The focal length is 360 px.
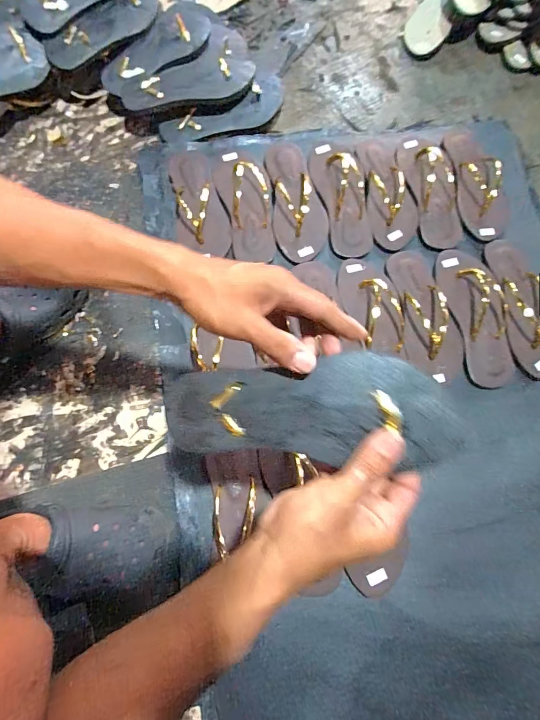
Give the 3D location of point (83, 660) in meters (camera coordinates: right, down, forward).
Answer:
(-0.135, 0.219, 0.259)

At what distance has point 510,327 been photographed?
0.570 metres

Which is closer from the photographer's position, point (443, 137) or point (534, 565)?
point (534, 565)

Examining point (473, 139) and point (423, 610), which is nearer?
point (423, 610)

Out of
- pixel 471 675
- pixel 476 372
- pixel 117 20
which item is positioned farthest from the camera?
pixel 117 20

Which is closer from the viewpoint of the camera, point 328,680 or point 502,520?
point 328,680

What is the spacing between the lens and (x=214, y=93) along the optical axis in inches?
24.34

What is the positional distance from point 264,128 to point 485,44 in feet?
1.665

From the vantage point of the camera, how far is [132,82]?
619 millimetres

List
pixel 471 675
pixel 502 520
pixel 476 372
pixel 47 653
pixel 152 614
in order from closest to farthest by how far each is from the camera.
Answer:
pixel 47 653 < pixel 152 614 < pixel 471 675 < pixel 502 520 < pixel 476 372

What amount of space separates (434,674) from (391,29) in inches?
44.55

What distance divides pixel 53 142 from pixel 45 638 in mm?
779

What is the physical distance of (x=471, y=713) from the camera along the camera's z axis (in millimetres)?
422

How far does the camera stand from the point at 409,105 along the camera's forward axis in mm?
701

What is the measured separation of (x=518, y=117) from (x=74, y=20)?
841mm

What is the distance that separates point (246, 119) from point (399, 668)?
2.895 ft

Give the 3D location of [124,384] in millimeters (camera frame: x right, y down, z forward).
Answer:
(-221, 37, 542)

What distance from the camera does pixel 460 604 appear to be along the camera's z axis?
1.525ft

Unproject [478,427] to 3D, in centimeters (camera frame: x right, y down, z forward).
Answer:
(32.0, 10.4, 54.7)

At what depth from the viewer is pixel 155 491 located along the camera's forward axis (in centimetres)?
49.5

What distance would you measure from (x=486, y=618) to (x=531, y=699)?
0.079 m

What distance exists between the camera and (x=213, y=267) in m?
0.267

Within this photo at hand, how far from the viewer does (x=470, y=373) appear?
562 millimetres
